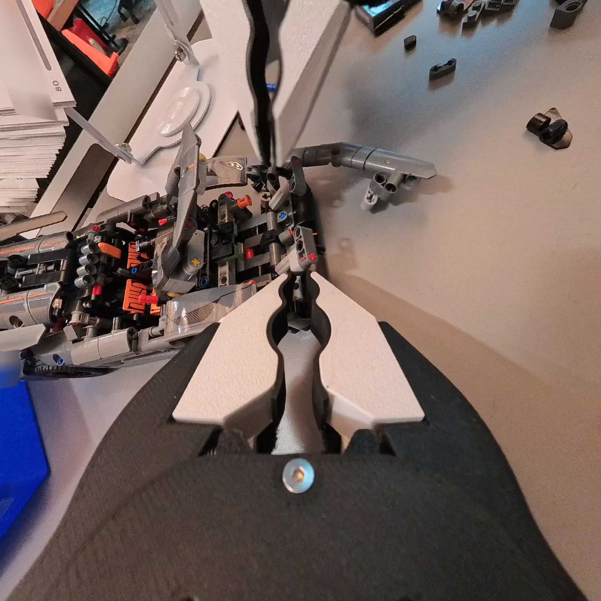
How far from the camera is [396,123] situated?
17.2 centimetres

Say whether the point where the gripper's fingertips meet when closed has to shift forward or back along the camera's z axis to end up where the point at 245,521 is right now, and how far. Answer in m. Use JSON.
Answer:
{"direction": "back", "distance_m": 0.108}

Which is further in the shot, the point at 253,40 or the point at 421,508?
the point at 253,40

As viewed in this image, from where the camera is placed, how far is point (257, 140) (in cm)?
12.5

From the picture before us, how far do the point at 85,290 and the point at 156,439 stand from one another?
161 mm

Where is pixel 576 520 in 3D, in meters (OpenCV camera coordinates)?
(0.101, 0.081, 0.093)

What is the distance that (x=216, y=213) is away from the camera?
0.18 meters

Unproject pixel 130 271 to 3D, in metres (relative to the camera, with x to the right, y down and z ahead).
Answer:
(-0.124, -0.021, 0.184)

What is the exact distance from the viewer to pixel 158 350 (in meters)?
0.16

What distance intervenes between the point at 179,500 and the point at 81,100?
54.97 inches

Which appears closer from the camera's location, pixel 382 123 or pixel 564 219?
pixel 564 219

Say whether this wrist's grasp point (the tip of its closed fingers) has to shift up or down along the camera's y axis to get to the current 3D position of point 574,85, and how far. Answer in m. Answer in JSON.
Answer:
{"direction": "up", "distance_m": 0.098}

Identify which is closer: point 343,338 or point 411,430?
point 411,430

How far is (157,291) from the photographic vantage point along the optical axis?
0.14 m

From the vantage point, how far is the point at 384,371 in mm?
76

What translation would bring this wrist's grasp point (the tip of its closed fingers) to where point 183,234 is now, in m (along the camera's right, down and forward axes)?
(-0.051, -0.013, -0.043)

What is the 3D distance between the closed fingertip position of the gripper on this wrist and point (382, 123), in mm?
126

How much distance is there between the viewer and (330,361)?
0.08 metres

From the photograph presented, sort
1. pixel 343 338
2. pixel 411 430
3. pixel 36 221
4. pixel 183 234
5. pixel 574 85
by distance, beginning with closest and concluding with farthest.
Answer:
pixel 411 430 < pixel 343 338 < pixel 183 234 < pixel 574 85 < pixel 36 221

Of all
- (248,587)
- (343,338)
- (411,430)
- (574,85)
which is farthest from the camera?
(574,85)

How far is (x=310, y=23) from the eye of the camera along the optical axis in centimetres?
9.4

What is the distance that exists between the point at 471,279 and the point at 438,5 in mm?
214

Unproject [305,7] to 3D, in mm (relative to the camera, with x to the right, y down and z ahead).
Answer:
(2, -107, 92)

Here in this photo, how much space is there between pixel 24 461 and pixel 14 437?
0.089ft

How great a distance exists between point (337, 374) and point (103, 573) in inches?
2.29

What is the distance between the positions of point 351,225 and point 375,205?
0.02 metres

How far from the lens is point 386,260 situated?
0.15m
